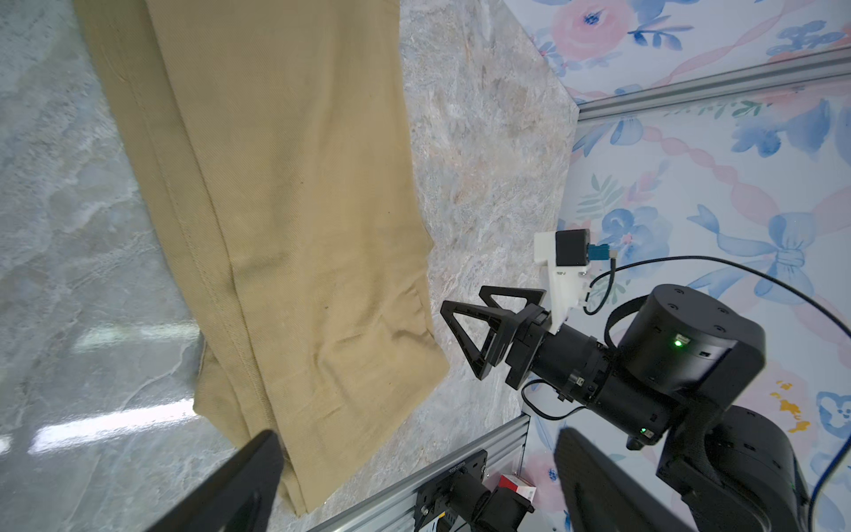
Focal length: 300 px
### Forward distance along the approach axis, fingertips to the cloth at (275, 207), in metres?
0.206 m

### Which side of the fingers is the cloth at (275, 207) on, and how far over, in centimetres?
left: 13.1 cm

